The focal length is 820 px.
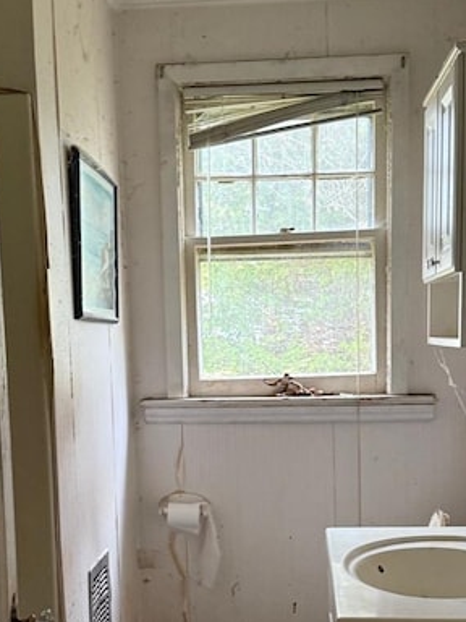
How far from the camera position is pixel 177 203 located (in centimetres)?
291

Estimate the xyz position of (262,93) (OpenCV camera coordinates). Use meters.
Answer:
(0.10, -0.72, 2.93)

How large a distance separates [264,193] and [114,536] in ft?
4.21

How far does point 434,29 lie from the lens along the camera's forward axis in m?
2.85

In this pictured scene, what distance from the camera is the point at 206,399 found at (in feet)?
9.36

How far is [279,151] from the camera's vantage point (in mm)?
2956

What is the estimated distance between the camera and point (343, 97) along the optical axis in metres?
2.90

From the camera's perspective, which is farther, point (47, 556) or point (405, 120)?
point (405, 120)

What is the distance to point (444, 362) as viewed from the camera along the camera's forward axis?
280 centimetres

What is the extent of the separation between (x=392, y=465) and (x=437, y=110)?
3.86 ft

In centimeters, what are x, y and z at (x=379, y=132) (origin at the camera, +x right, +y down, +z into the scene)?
(50, -59, 291)

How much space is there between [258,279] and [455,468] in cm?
95

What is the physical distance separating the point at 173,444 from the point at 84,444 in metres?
0.67

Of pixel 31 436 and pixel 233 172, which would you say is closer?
pixel 31 436

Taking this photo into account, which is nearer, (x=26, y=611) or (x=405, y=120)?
(x=26, y=611)

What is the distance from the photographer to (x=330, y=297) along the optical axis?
291 centimetres

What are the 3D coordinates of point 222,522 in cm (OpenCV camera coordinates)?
(-4, 74, 282)

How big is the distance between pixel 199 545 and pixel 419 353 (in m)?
1.01

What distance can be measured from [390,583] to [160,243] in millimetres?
1508

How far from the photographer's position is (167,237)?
2.91m

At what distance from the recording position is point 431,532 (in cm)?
195
